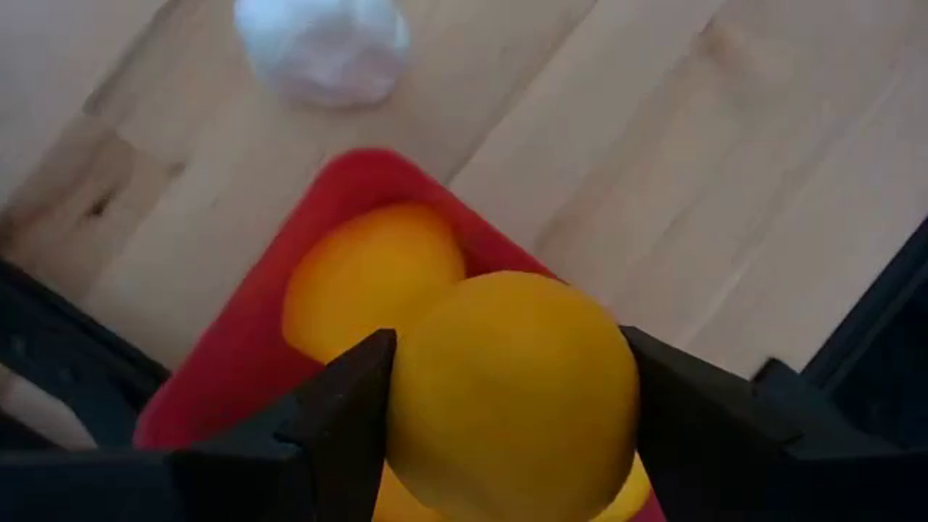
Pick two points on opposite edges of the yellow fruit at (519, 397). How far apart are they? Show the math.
Physical span ≈ 4.5 cm
Endpoints: (390, 397), (637, 397)
Apparent span = 637 - 390 = 247 px
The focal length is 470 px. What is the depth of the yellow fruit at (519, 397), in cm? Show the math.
Depth = focal length × physical span / apparent span = 470 × 4.5 / 247 = 8.6 cm
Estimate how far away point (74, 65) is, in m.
0.188
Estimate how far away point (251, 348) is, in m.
0.172
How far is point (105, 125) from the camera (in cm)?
19.2
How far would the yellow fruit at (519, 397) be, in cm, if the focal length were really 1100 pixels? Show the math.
Depth = focal length × physical span / apparent span = 1100 × 4.5 / 247 = 20.0 cm
